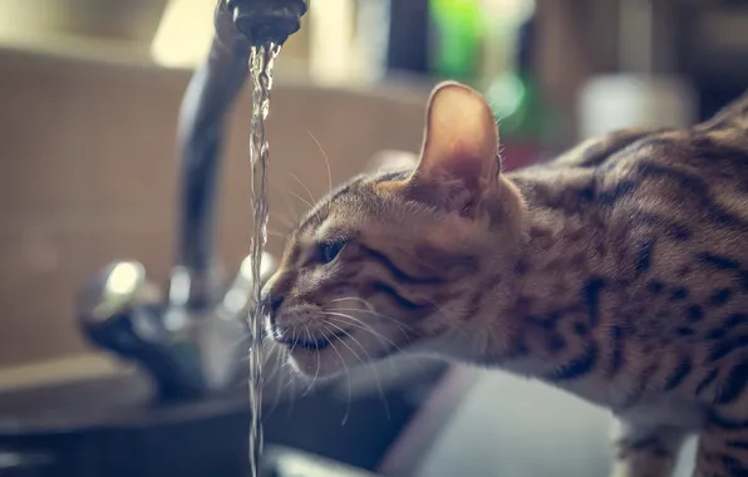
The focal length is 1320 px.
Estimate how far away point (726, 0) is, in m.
1.495
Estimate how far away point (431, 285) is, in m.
0.544
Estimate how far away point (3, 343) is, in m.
0.821
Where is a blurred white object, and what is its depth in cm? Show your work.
Location: (634, 103)
Endpoints: (579, 107), (694, 98)
Apparent size = sqrt((694 - 579)^2 + (107 - 98)^2) = 115 px
True size: about 11.0 cm
Depth = focal length * true size / apparent size = 1320 * 11.0 / 115 = 126.3 cm
